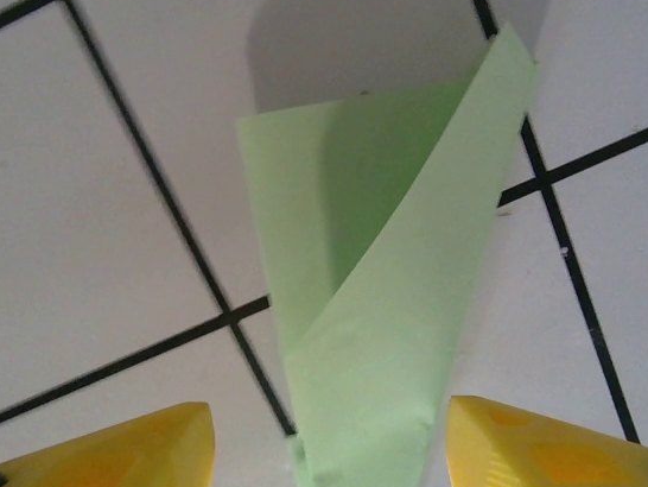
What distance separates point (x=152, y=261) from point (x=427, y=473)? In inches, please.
4.4 inches.
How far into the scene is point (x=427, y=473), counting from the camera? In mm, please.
152 millimeters.
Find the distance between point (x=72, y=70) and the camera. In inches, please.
5.0 inches.
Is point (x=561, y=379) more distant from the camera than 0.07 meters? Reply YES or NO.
YES.
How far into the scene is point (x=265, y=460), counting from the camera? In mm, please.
150 millimeters.
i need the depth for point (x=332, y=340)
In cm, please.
14.2 centimeters.
